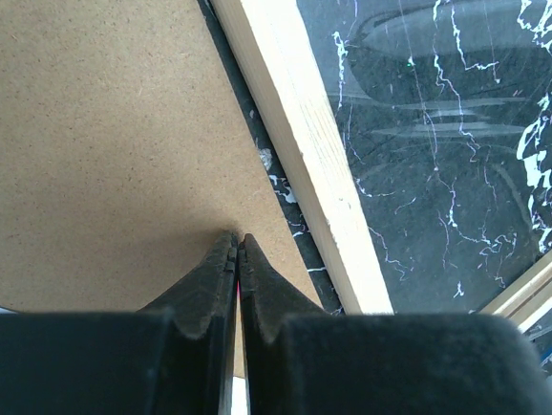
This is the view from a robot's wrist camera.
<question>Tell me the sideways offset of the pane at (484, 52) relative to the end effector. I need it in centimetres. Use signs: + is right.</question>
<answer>10.5</answer>
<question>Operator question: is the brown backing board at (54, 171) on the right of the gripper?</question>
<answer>no</answer>
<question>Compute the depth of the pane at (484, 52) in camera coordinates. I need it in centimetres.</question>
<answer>17.4</answer>
